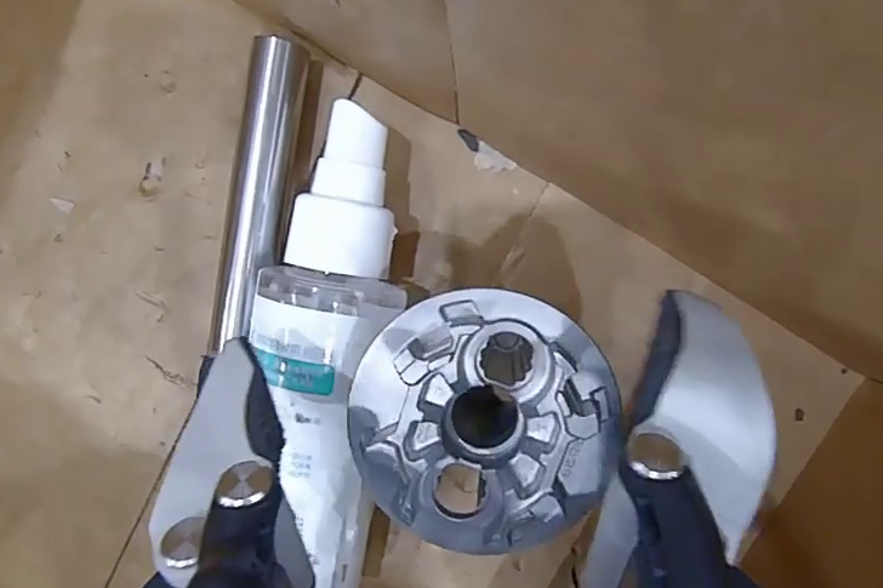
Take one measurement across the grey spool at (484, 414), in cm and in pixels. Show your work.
True size ≈ 5.0 cm
Edge pixels: (484, 289), (484, 553)
Size in pixels = 553 - 289 = 264 px
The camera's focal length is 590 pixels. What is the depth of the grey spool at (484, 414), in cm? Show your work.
Distance = focal length * true size / size in pixels = 590 * 5.0 / 264 = 11.2 cm
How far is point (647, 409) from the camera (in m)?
0.09
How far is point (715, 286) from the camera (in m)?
0.17
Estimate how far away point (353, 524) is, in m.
0.15
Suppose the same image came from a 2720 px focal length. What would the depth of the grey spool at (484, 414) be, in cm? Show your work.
Distance = focal length * true size / size in pixels = 2720 * 5.0 / 264 = 51.5 cm
